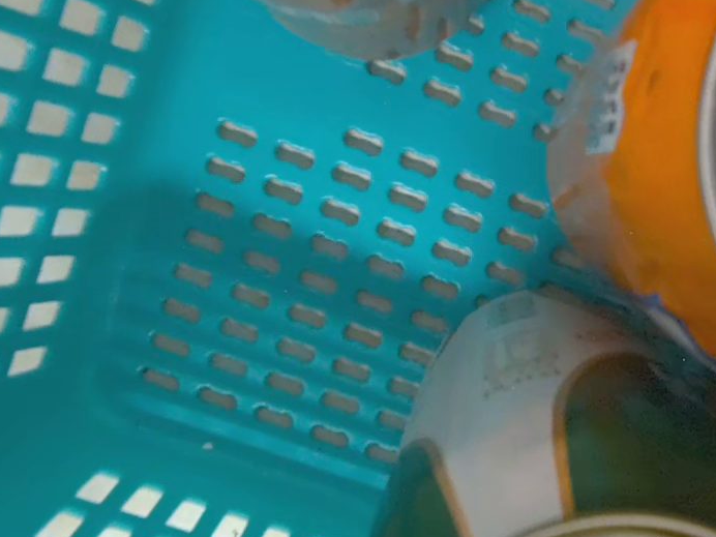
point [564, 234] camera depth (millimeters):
175
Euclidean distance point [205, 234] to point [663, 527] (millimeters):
147
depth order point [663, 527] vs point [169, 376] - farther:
point [169, 376]
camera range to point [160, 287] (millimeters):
200
